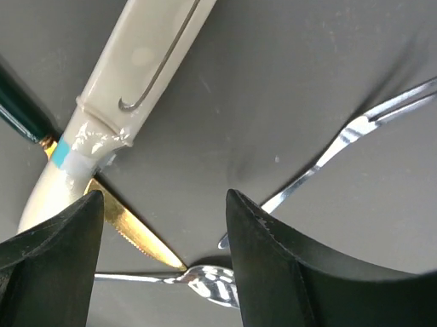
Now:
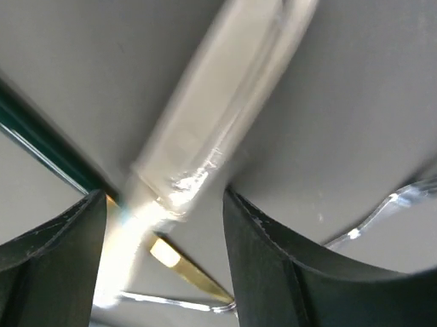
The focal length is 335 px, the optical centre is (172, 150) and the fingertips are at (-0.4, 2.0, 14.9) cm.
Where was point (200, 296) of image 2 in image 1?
[150, 266]
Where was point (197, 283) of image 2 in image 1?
[147, 249]
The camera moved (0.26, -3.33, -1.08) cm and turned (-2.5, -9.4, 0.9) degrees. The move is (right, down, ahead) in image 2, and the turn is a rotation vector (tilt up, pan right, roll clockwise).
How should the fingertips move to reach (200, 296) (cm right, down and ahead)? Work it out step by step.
In image 1: (150, 266)
Lens distortion: small
Corrected for the turn = (150, 266) rotated by (2.5, 9.4, -0.9) degrees = (207, 250)
Parallax in y = 250 − 296 = -46 px
Pixels from centre = 250 − 150 = 100 px
Depth = (focal length × move down − pixels from centre × move ahead) ÷ parallax = (335 × (-3.33) − 100 × (-1.08)) ÷ (-46) = (-1115.55 − (-108)) ÷ (-46) = -1007.55 ÷ (-46) = 21.9 cm
Right of the camera = (x − centre x) × depth ÷ focal length = (200 − 172) × 21.9 ÷ 335 = 1.8 cm
Down from the camera = (y − centre y) × depth ÷ focal length = (296 − 150) × 21.9 ÷ 335 = 9.5 cm
From the fingertips = (right, down, depth) − fingertips = (1.8, 9.5, 21.9) − (-0.4, 2.0, 14.9) = (2.2, 7.5, 7.0) cm
Between the fingers? no
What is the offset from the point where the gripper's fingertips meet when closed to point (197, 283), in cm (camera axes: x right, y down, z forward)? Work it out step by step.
In image 1: (147, 249)
Lens distortion: small
Corrected for the turn = (147, 249) rotated by (2.5, 9.4, -0.9) degrees = (203, 233)
Parallax in y = 233 − 283 = -50 px
Pixels from centre = 233 − 150 = 83 px
Depth = (focal length × move down − pixels from centre × move ahead) ÷ parallax = (335 × (-3.33) − 83 × (-1.08)) ÷ (-50) = (-1115.55 − (-89.64)) ÷ (-50) = -1025.91 ÷ (-50) = 20.5 cm
Right of the camera = (x − centre x) × depth ÷ focal length = (197 − 172) × 20.5 ÷ 335 = 1.5 cm
Down from the camera = (y − centre y) × depth ÷ focal length = (283 − 150) × 20.5 ÷ 335 = 8.1 cm
From the fingertips = (right, down, depth) − fingertips = (1.5, 8.1, 20.5) − (-0.4, 2.0, 14.9) = (1.9, 6.1, 5.6) cm
Between the fingers? no
